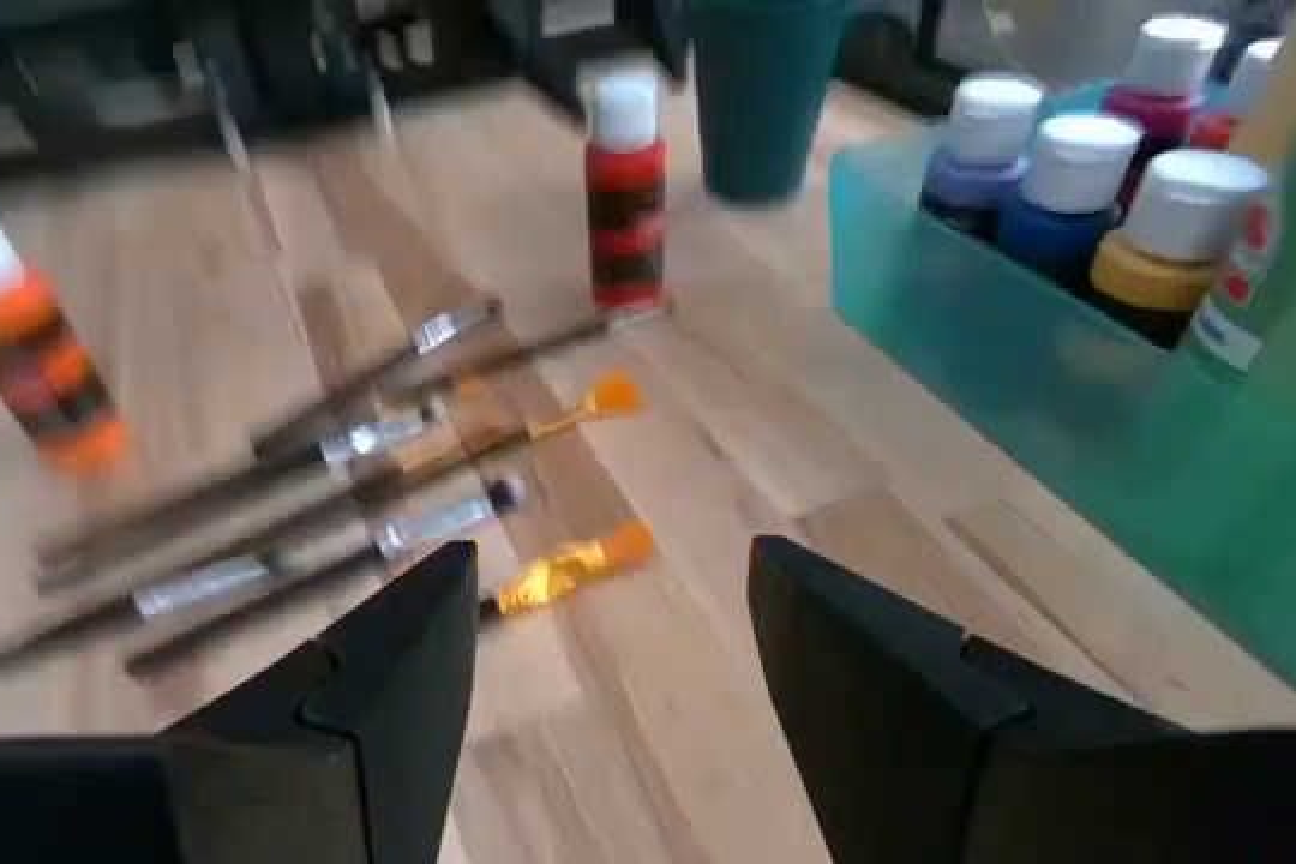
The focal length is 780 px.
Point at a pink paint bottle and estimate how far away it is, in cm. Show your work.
Pixel: (1153, 97)
Endpoints: (1110, 90), (1190, 122)
Span in pixels = sqrt((1190 - 1110)**2 + (122 - 90)**2) = 86 px
Physical span ~ 3.3 cm
Distance from the camera = focal length * physical span / span in pixels = 780 * 3.3 / 86 = 29.9 cm
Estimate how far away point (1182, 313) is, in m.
0.219
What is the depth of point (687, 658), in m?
0.224
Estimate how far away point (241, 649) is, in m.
0.238
